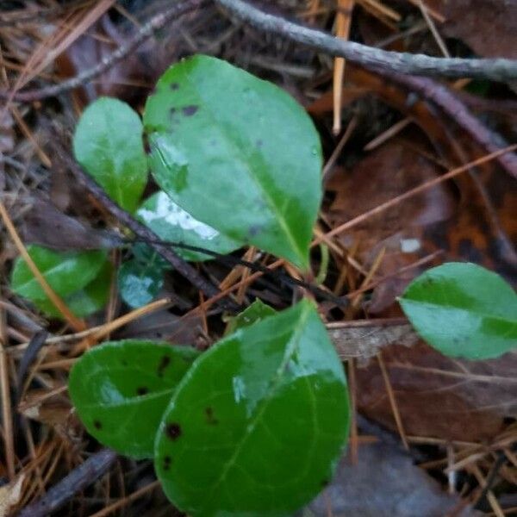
For a 0.05m opening, is the green leaf at (237, 155) narrow enough?
yes
The green leaf at (237, 155) — depth? Answer in a sentence.
The depth is 0.167m.
From this vantage point, how far off is the dead brown leaf at (386, 488)? Answer in a sentence.
It's roughly 0.195m from the lens.
how long is the green leaf at (237, 155) actually, not in the image
Tell me briefly.
0.042m end to end.
In this picture, how far from the camera is the brown pine needle at (392, 401)? Tell me briefly.
0.195m.
